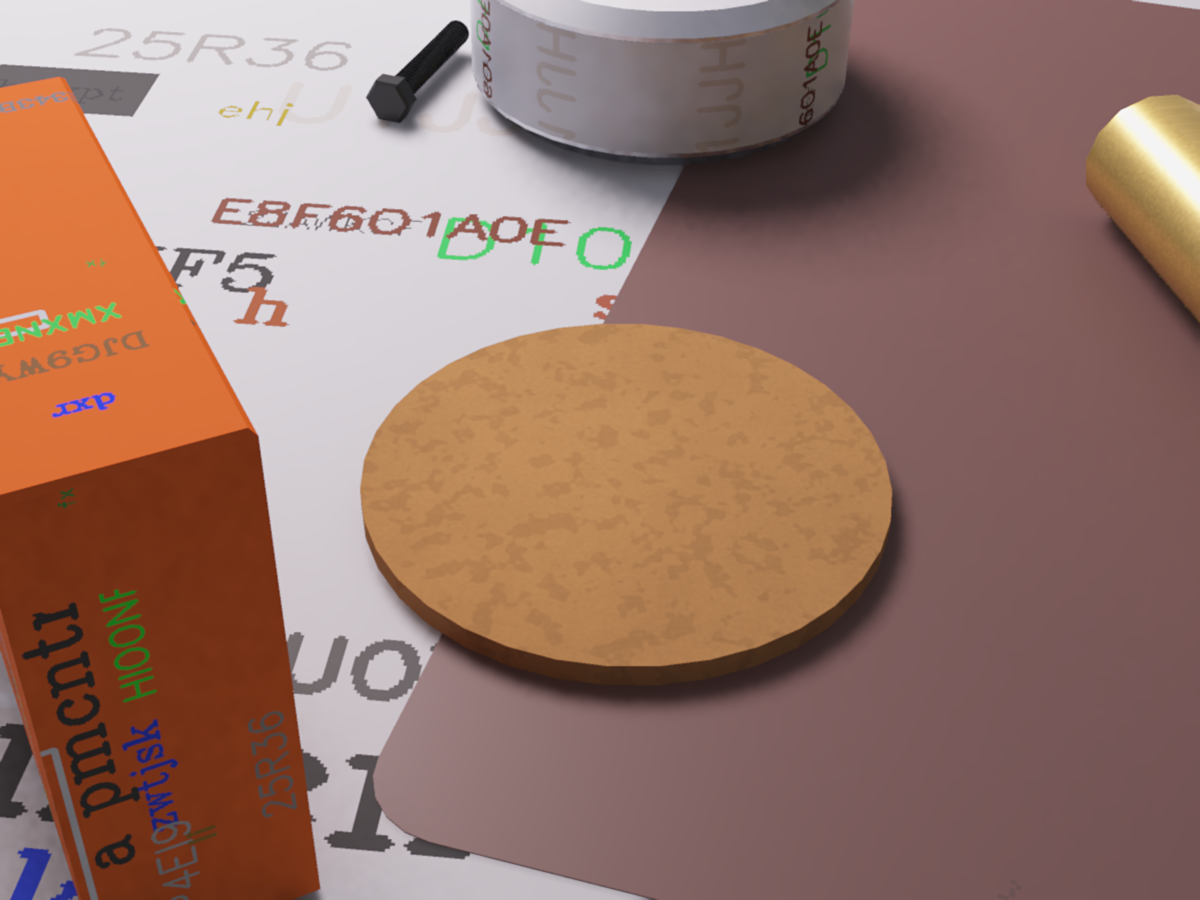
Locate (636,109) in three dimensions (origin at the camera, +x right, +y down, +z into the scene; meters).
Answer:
(0.008, -0.070, 0.360)

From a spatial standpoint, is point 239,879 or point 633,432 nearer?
point 239,879

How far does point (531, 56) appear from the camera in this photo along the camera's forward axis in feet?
1.192

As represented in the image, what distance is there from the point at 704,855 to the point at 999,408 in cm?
11.3

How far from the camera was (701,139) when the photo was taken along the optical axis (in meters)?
0.365

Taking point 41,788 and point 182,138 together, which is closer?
point 41,788

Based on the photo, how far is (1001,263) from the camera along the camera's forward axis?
1.130 feet

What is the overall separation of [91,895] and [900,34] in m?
0.297

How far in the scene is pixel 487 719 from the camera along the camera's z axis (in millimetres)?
249

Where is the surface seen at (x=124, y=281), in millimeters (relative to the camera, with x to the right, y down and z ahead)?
(-54, -19, 198)

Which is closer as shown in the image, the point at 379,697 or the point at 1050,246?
the point at 379,697

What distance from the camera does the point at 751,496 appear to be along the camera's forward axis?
0.925 ft

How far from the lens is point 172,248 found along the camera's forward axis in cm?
34.4

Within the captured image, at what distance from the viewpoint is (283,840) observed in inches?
8.52

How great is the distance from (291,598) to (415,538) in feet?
0.069

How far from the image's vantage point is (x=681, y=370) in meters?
0.308

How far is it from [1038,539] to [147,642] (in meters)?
0.151
